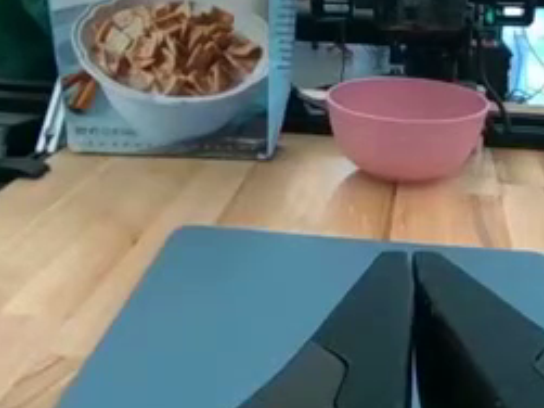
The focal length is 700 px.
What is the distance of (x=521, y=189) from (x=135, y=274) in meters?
0.343

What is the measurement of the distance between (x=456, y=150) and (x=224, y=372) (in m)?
0.315

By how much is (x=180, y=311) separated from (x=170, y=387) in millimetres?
70

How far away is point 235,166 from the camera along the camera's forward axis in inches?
26.37

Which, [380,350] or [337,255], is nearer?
[380,350]

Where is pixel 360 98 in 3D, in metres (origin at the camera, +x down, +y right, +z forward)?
(-0.104, 0.089, 0.688)

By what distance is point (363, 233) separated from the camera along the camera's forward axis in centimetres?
53.9

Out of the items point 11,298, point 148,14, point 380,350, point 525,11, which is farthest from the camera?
point 148,14

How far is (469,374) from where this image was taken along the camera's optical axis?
7.3 cm

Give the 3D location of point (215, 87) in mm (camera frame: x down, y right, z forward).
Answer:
(-109, -51, 660)

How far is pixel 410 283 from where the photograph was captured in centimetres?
9.2

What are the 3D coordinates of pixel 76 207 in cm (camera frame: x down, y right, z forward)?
(0.2, -15.4, 58.5)

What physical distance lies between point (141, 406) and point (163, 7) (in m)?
0.384

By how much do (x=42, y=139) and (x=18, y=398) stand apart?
0.378m

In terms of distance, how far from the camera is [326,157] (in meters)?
0.688

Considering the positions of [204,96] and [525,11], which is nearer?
[525,11]

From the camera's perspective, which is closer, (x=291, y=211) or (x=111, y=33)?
(x=291, y=211)

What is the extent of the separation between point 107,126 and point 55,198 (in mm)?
107

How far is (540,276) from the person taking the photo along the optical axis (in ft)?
1.538

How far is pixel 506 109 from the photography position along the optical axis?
78.5 centimetres

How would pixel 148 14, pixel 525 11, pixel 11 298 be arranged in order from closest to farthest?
pixel 11 298 → pixel 525 11 → pixel 148 14

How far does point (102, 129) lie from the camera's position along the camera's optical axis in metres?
0.680

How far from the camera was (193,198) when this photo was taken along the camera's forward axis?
0.602 m
